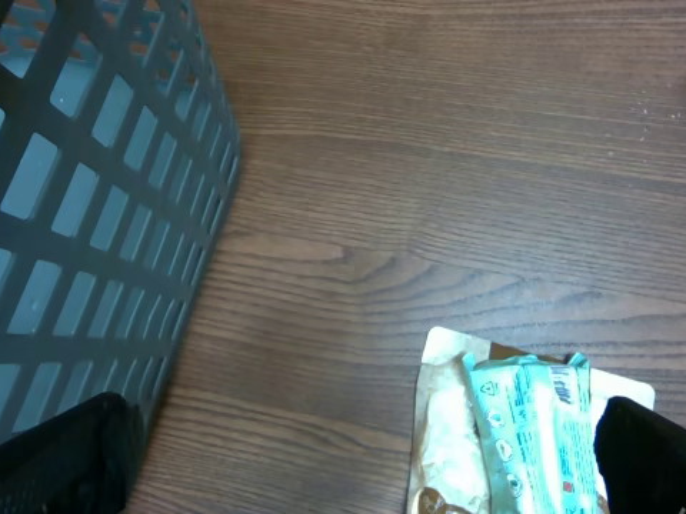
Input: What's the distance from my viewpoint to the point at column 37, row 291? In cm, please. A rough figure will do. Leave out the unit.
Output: 17
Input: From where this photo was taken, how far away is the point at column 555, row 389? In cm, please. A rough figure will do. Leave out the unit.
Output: 28
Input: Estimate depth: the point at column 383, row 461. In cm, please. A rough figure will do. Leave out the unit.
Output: 31
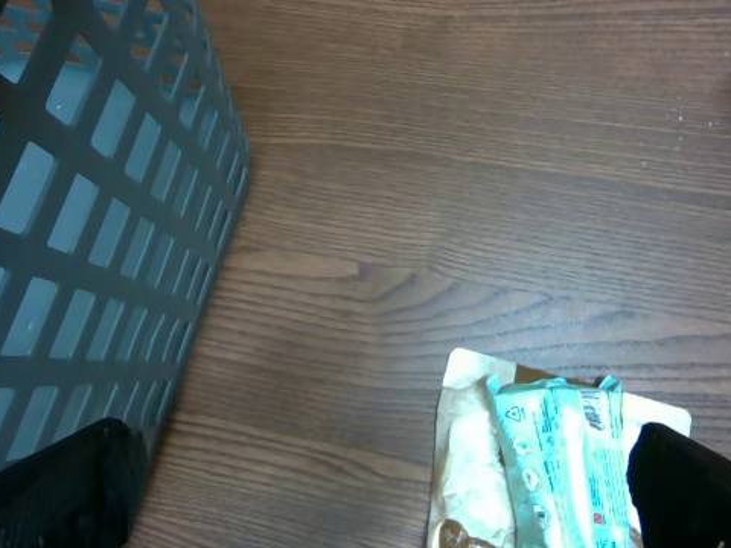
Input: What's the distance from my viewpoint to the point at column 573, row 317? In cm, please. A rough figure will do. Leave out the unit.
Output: 33
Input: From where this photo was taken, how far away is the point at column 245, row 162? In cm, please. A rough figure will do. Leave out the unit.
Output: 34
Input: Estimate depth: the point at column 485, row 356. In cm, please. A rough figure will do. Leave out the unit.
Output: 33
